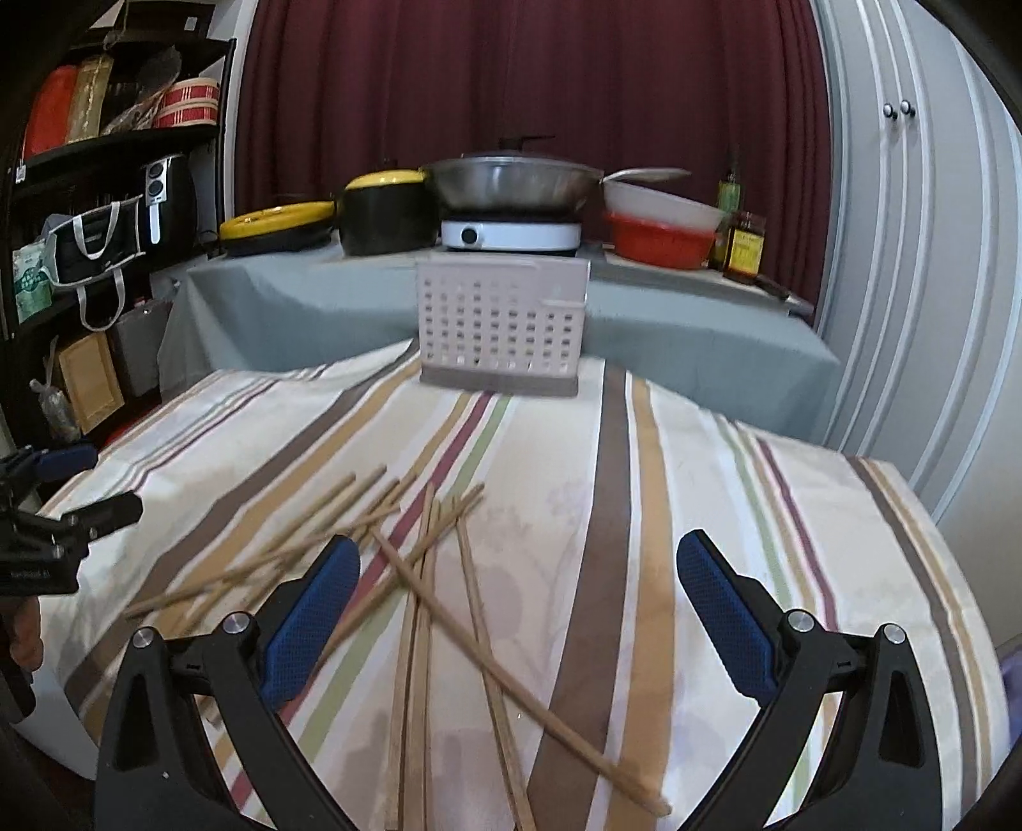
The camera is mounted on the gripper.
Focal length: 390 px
Work out which of the perforated utensil holder at pixel (502, 321) and the striped cloth is closer to the camera. the striped cloth
width of the perforated utensil holder at pixel (502, 321)? (in inches) No need to be exact. about 7 inches
